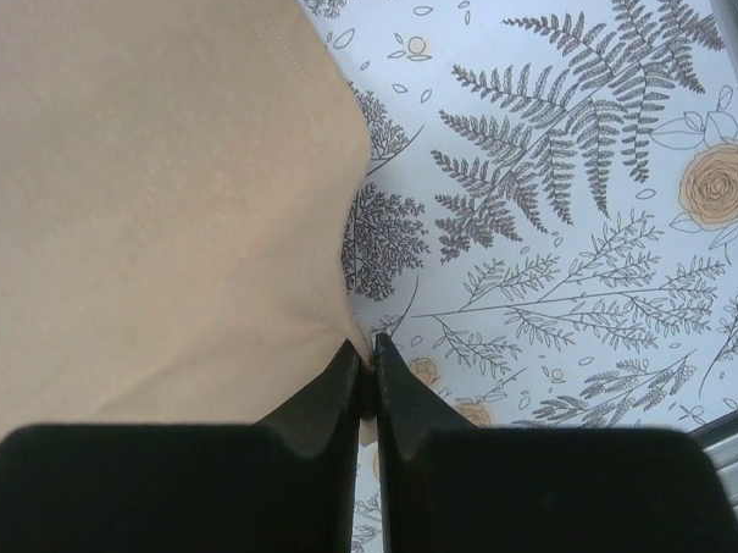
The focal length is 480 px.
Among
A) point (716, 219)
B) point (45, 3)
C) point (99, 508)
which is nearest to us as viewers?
point (99, 508)

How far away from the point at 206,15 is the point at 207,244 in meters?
0.102

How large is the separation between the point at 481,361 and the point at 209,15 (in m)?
0.209

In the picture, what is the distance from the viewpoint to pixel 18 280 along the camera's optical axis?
24.2 centimetres

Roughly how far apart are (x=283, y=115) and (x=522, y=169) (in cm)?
11.4

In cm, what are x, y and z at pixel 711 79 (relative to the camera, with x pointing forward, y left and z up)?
(21.4, -15.5, 8.9)

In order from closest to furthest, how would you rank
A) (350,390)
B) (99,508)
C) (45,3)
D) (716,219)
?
(99,508) < (350,390) < (45,3) < (716,219)

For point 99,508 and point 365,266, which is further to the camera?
point 365,266

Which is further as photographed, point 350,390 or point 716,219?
point 716,219

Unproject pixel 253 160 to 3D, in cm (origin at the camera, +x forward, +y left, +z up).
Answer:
(22.3, 5.4, 5.4)

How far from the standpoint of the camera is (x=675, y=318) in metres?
0.245

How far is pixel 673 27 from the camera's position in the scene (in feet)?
0.684

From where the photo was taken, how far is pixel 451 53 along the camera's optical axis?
21.2 cm

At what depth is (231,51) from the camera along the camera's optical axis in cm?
21.2

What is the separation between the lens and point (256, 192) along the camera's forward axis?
0.226m

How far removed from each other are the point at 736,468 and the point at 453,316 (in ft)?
0.633

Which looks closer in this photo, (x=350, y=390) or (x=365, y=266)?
(x=350, y=390)

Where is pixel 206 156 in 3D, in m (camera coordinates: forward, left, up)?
(0.224, 0.075, 0.056)

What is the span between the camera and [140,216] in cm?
23.2

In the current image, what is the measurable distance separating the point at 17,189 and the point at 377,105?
0.580ft

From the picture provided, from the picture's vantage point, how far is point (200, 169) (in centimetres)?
22.5

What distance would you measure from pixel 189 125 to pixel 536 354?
0.675 feet

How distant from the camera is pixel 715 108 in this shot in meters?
0.217
